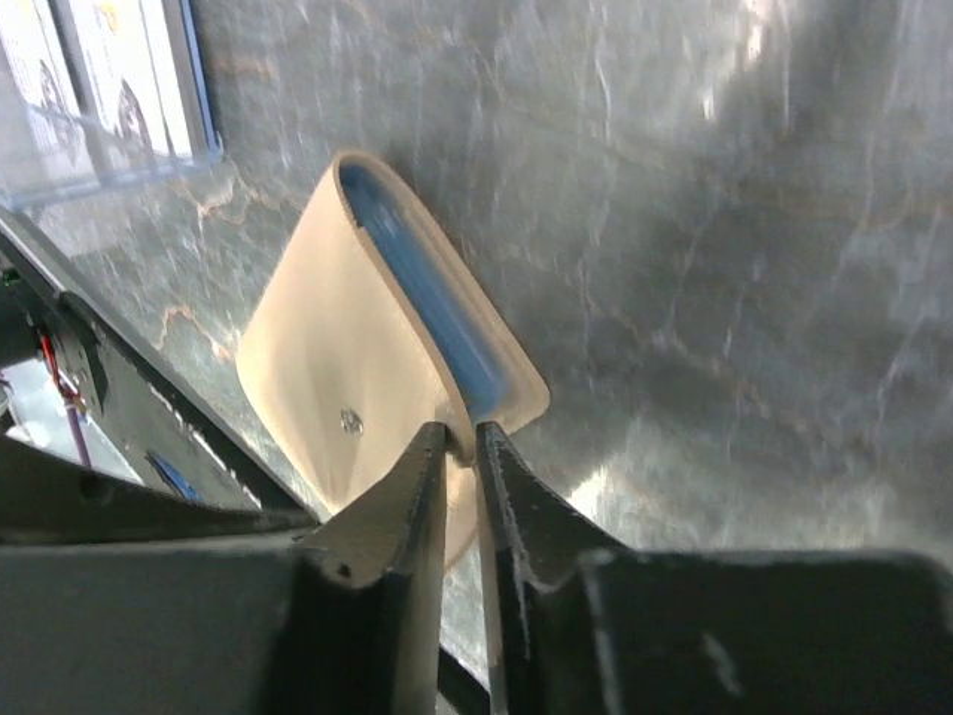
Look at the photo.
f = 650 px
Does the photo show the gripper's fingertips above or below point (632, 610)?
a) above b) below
a) above
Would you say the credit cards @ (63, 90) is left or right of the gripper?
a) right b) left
b) left
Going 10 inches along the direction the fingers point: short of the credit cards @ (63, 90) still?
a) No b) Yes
a) No
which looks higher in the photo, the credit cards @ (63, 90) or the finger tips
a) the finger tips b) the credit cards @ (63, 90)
b) the credit cards @ (63, 90)
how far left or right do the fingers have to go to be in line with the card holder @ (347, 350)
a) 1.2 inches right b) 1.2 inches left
b) 1.2 inches left
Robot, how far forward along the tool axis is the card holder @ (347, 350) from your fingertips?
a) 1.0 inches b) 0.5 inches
a) 1.0 inches
